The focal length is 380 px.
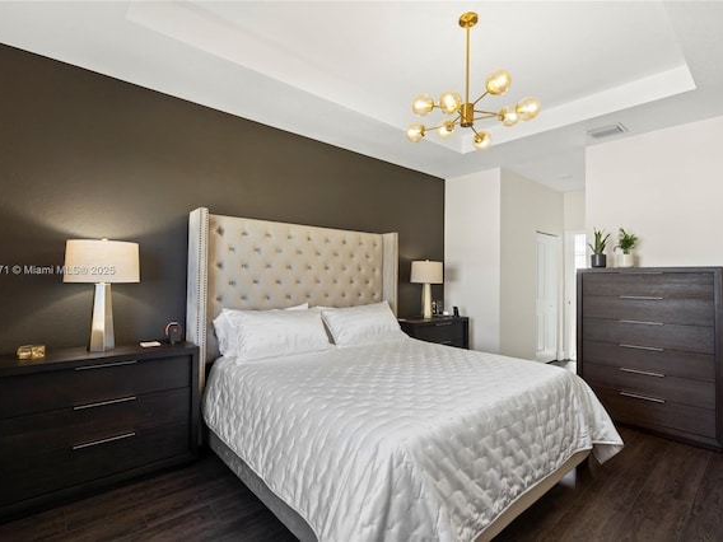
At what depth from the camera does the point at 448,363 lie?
8.15 feet

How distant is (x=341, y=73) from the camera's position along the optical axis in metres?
2.85

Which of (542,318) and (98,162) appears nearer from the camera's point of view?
(98,162)

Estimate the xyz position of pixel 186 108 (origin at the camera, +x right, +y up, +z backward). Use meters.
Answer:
(-1.31, 1.22, -2.83)

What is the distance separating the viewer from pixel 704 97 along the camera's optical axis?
2.73 meters

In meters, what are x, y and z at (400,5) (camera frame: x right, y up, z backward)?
(0.22, 1.50, -2.14)

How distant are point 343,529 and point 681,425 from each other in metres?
2.95

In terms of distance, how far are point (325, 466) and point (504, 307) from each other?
3569 mm

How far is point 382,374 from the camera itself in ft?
7.25

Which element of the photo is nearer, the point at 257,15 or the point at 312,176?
the point at 257,15

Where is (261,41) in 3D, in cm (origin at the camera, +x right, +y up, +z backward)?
(-66, 151, -248)

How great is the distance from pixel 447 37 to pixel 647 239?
8.33 ft

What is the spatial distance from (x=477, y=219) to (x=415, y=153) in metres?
1.23

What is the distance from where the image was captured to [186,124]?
2.83 m

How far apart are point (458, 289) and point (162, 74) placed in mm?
3782

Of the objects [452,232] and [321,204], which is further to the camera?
[452,232]

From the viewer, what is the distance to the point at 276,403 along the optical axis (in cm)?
184

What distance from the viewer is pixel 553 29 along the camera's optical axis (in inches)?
91.4

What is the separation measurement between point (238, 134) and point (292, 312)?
1535 mm

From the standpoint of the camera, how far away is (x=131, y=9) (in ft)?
6.55

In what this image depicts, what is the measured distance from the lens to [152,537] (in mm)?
1759

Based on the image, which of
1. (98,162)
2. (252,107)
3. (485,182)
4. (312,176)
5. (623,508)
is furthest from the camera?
(485,182)

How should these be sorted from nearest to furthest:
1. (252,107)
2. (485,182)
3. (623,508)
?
(623,508)
(252,107)
(485,182)
